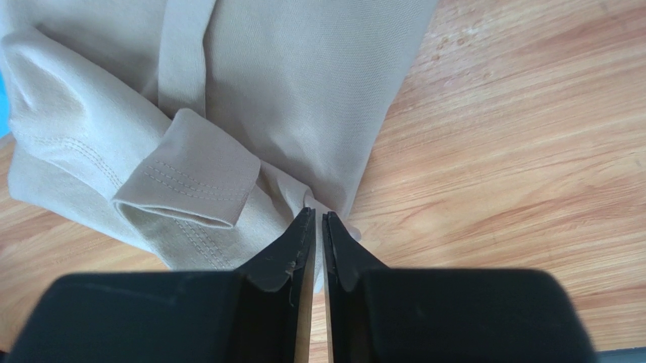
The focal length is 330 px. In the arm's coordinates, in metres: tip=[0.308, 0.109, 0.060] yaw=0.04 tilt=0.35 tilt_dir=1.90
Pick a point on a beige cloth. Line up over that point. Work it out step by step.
Beige cloth: pixel (200, 105)
Spot straight below the gripper: (324, 178)
Offset right in the image ≈ -0.060 m
Offset up in the image ≈ 0.042 m
Image right, in the arm's axes = (cos(yaw), sin(yaw)) = (cos(0.04), sin(0.04)) = (0.999, 0.040)
Image up, in the arm's axes = (-sin(yaw), cos(yaw)) = (-0.040, 0.999)
Move = offset right × image right + offset up × image up = -0.060 × (0.999, 0.040) + 0.042 × (-0.040, 0.999) = (-0.062, 0.040) m
Target = tip + move = (0.308, 0.109) + (-0.062, 0.040) = (0.246, 0.149) m
Distance to move = √((-0.062)² + 0.040²) = 0.074 m
Lined up to begin with (within 0.02 m)? 0.074 ≥ 0.02, so no
